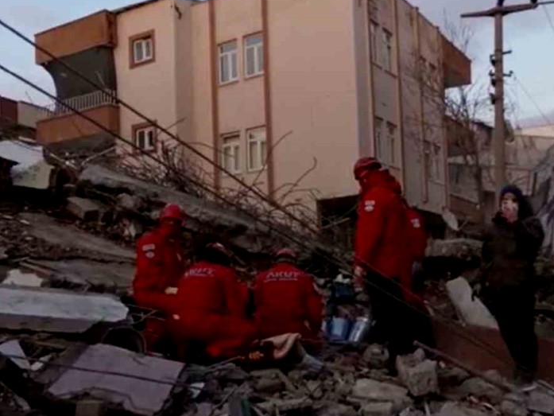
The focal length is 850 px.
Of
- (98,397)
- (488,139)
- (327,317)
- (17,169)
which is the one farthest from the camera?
(488,139)

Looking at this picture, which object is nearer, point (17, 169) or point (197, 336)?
point (197, 336)

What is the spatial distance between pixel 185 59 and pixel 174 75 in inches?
24.9

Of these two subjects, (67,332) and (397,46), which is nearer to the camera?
(67,332)

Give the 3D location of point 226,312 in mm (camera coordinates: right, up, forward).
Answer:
(-372, -768, 6242)

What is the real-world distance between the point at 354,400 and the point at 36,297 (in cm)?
243

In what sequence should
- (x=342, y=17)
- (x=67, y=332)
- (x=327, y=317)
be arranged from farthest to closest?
(x=342, y=17) → (x=327, y=317) → (x=67, y=332)

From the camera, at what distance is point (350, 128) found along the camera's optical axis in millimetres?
21417

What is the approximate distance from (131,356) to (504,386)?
8.38 ft

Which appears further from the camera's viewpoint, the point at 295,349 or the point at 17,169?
the point at 17,169

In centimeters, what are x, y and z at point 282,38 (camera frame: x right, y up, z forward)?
(15, 443, 2249)

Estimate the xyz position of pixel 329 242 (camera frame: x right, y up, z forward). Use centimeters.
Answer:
(66, -43, 1075)

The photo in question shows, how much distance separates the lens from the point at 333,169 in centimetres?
2162

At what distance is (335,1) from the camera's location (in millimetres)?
21633

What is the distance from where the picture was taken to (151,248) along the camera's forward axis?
6.94 metres

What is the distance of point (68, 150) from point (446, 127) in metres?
13.4

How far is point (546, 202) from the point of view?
93.1 ft

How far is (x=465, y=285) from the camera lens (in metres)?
8.72

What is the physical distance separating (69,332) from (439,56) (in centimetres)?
2209

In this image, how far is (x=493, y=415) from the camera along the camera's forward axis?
519 cm

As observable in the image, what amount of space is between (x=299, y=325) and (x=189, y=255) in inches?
199

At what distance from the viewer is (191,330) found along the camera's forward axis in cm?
607

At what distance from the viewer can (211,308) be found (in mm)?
6122
